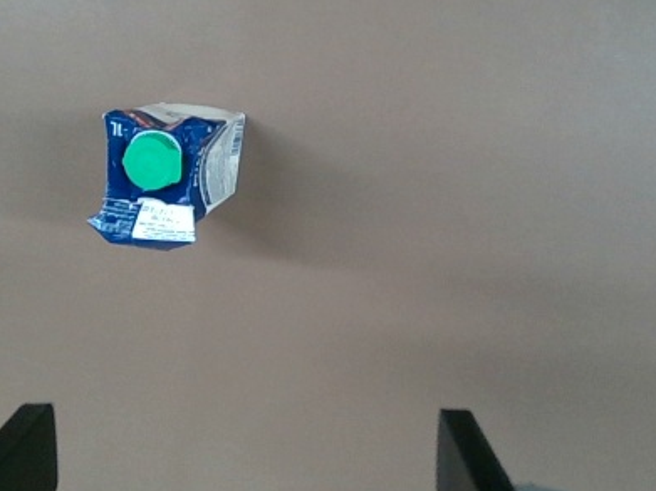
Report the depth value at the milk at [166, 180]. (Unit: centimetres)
36.3 cm
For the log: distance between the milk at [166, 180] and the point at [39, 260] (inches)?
10.7 in
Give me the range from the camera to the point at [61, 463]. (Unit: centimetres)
62.0 cm
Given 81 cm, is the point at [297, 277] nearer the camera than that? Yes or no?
yes
